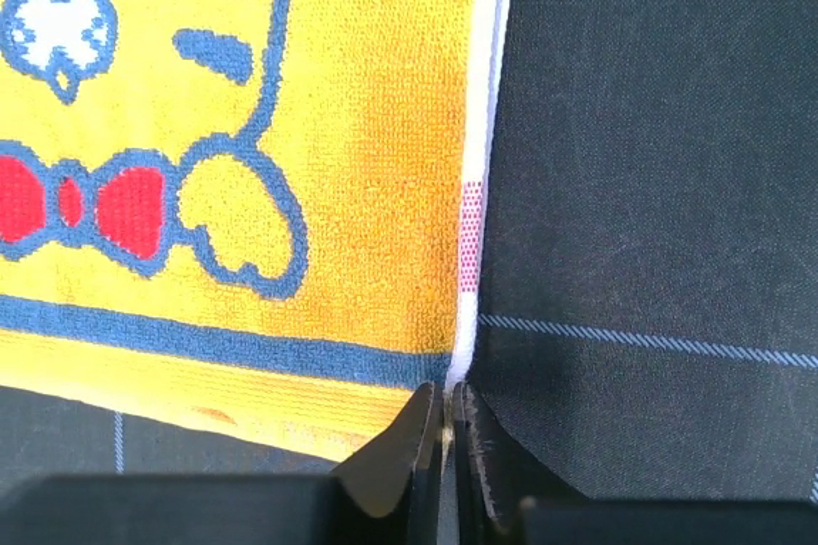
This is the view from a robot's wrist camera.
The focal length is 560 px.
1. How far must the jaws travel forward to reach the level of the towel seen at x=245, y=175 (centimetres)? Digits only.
5.2
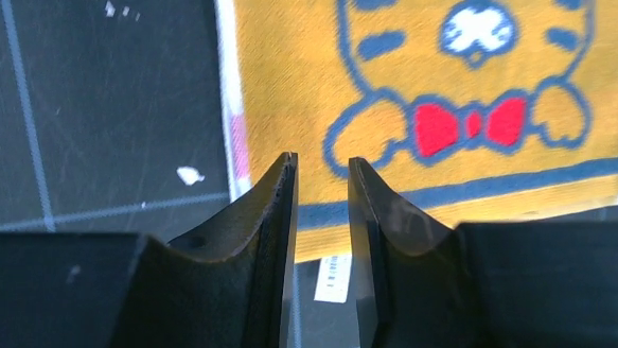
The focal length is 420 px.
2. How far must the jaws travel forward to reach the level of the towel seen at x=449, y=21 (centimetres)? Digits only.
8.1
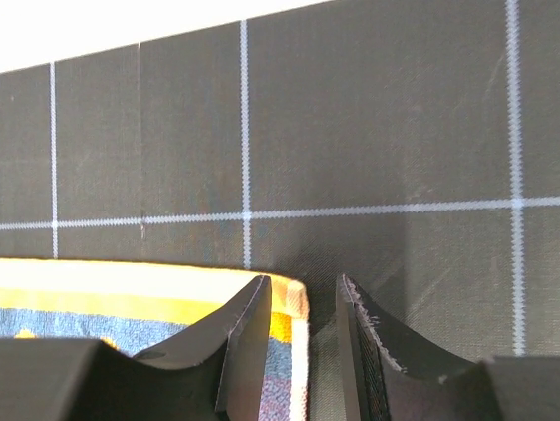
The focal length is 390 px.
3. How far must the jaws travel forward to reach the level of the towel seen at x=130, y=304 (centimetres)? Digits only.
1.0
